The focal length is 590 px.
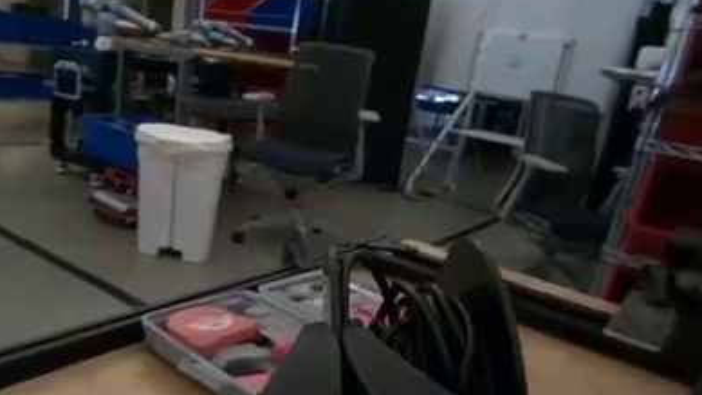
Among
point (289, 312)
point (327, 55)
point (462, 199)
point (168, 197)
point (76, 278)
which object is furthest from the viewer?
point (462, 199)

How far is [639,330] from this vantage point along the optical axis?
601 mm

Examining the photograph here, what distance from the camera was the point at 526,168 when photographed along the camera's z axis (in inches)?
127.66

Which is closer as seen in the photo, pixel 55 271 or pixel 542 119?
pixel 55 271

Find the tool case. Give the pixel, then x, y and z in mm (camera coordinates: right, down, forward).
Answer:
[240,327], at (-86, 101, 443)

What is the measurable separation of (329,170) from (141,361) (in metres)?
2.68

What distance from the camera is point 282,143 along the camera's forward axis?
3.28 m

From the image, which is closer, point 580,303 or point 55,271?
point 580,303

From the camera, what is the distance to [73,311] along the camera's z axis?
79.49 inches

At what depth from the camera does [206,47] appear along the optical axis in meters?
3.66

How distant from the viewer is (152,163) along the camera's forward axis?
2.59 metres

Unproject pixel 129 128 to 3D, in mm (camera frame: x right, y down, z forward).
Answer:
(-1173, -362, 3015)

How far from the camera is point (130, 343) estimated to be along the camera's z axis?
1.422 ft

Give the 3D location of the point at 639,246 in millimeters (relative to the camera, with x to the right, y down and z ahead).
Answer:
(794, 140, 1697)

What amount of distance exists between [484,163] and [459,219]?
1102mm

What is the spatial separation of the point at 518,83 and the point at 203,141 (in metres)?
2.76

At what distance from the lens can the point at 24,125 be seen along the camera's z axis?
481.9 cm

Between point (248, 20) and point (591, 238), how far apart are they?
3.48 m
